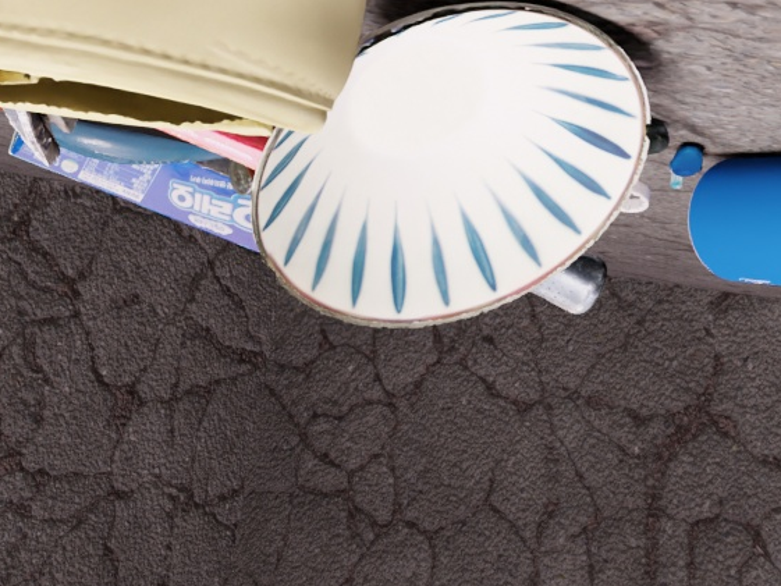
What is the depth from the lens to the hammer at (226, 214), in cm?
64.7
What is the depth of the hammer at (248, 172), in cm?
84.3
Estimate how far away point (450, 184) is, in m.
0.53
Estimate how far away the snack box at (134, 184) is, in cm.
95.6
